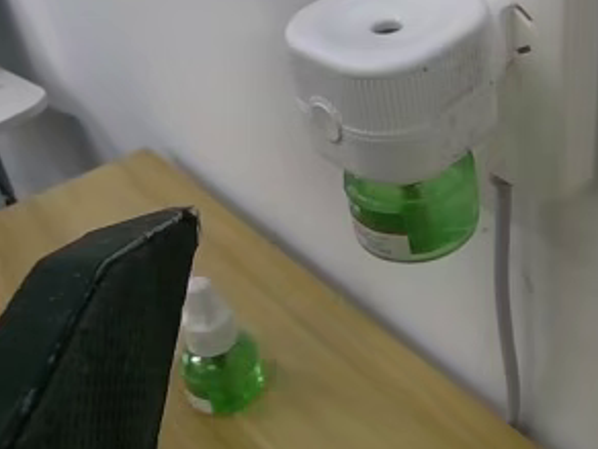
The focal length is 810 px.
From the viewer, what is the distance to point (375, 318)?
558mm

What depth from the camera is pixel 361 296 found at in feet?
1.853

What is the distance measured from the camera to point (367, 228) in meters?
0.279

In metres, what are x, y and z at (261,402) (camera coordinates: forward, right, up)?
(0.482, -0.020, -0.102)

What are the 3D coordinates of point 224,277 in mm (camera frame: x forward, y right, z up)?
(593, -52, -38)

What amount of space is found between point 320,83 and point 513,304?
22.4cm

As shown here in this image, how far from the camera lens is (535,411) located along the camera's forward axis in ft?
1.457

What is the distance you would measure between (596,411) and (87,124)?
2.357 ft

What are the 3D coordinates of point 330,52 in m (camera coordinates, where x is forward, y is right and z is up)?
(0.233, 0.009, 0.050)

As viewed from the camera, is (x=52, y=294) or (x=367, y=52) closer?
(x=52, y=294)

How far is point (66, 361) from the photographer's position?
71 mm

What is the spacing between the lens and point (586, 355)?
0.385m

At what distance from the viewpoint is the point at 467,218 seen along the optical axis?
0.279 m

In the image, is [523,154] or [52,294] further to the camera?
[523,154]

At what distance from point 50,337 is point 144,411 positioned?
20 millimetres

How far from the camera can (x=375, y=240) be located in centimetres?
28.1

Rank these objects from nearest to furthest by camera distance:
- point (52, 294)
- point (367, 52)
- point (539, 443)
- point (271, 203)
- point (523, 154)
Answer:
point (52, 294), point (367, 52), point (523, 154), point (539, 443), point (271, 203)

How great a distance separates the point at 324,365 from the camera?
50.0 centimetres

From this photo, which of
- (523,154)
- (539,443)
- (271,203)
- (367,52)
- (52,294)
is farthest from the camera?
(271,203)

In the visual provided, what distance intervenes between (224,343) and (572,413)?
0.645 feet

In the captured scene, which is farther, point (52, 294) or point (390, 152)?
point (390, 152)

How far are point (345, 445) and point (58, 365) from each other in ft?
1.292
